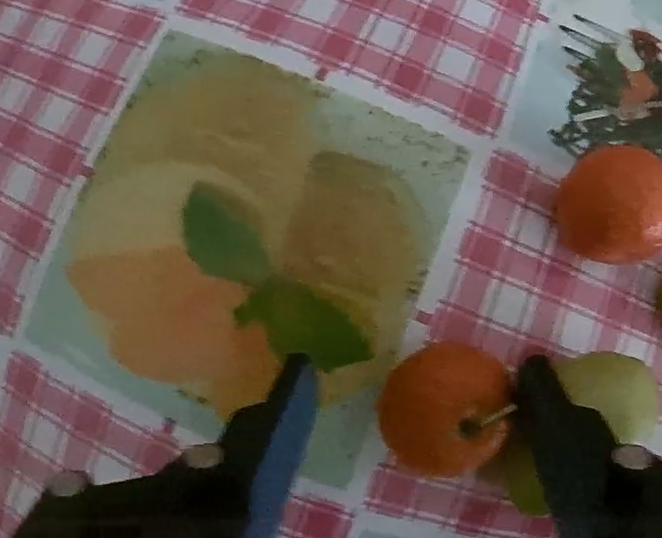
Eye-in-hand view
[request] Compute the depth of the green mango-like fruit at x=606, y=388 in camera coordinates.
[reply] approximately 10.7 cm
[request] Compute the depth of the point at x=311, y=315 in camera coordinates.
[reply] approximately 13.8 cm
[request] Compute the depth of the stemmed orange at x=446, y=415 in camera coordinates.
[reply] approximately 10.8 cm
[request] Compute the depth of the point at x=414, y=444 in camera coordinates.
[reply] approximately 11.0 cm
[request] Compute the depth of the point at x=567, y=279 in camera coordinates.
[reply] approximately 14.2 cm
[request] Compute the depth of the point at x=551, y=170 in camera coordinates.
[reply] approximately 14.6 cm
